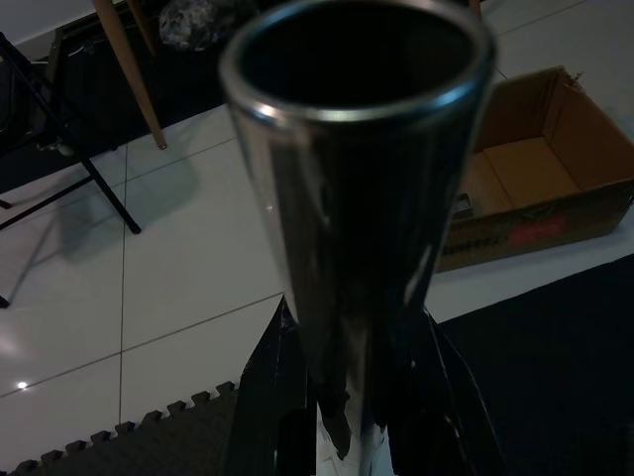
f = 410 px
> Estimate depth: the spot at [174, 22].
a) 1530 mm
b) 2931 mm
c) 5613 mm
a)
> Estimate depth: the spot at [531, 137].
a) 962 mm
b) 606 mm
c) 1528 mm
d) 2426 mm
a)
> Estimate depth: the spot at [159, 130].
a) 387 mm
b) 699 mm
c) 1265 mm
c)
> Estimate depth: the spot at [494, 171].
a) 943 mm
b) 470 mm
a)
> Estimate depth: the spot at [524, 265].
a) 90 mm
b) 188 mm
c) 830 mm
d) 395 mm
c)
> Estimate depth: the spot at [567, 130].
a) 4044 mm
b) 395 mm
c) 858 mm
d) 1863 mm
c)
